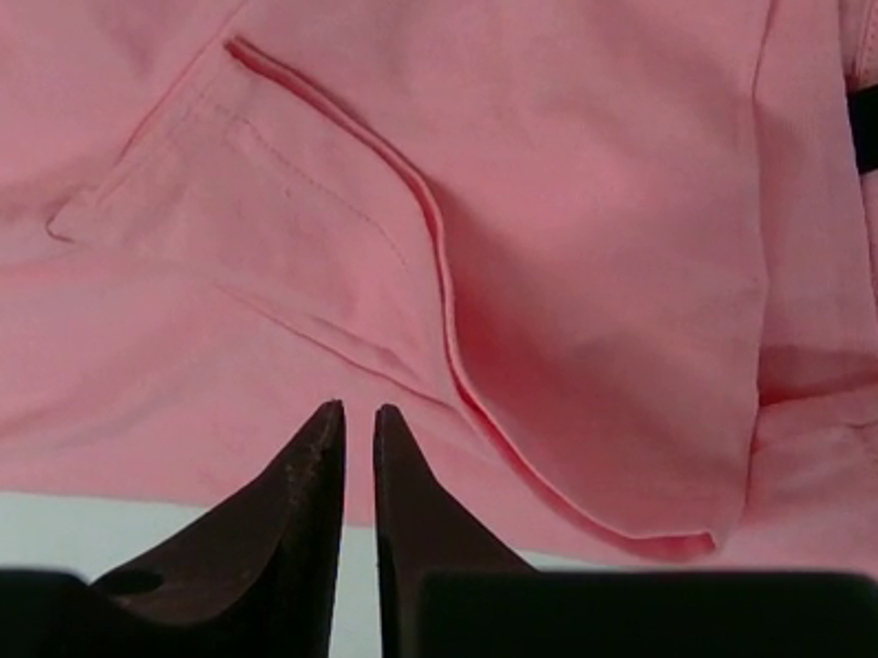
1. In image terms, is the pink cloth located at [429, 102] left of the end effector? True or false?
false
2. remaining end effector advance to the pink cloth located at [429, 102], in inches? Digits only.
3.2
